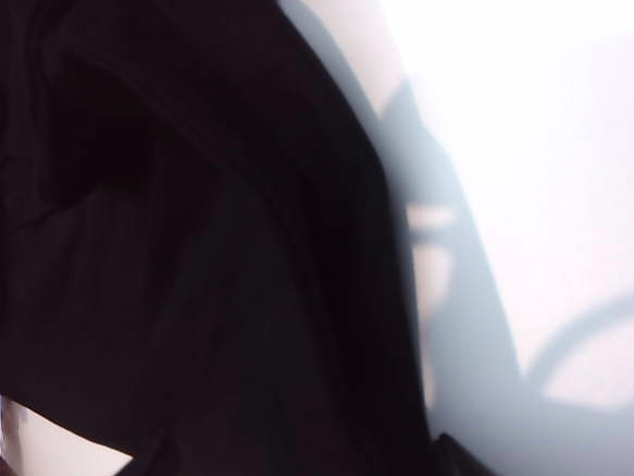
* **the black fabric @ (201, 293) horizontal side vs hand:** Left.
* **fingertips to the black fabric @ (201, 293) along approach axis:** 2.5 in.
